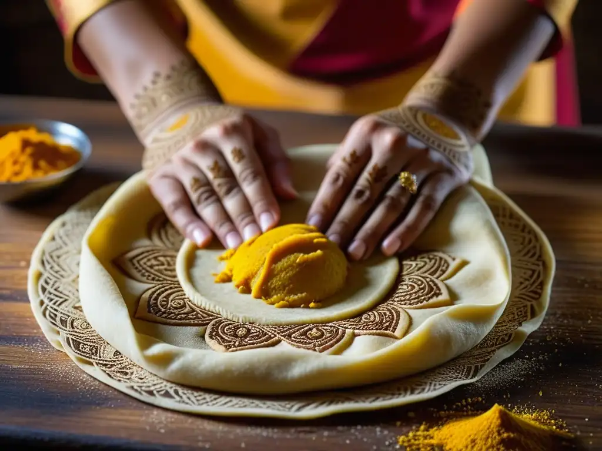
(1) What's the end-to-end length of the round dough disc located at [301, 350] in cm?
Solution: Lengthwise, the round dough disc located at [301, 350] comes in at around 27.5 cm.
(2) What's the distance to the round dough disc located at [301, 350] from the camera position in cm?
Solution: The distance between the camera and the round dough disc located at [301, 350] comes out to 59.4 cm.
